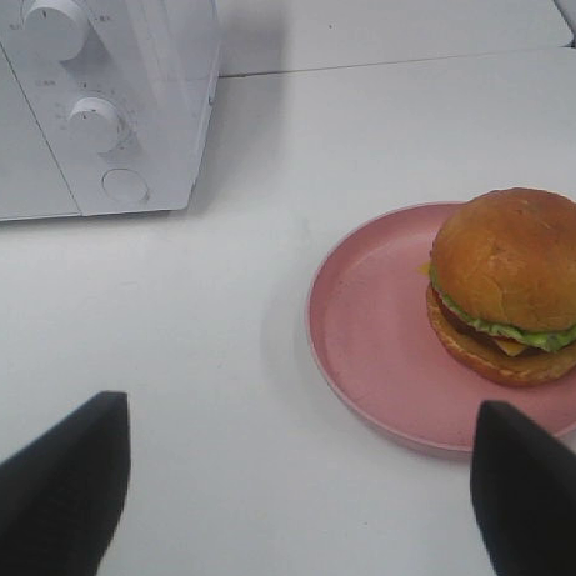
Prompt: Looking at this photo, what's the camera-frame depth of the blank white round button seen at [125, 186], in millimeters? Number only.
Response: 515

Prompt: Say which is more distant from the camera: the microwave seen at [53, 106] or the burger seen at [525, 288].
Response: microwave

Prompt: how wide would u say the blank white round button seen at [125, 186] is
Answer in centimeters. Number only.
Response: 3.7

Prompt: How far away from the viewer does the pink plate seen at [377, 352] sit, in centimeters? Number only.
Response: 42.5

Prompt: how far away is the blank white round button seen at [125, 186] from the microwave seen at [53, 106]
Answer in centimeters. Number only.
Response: 8.2

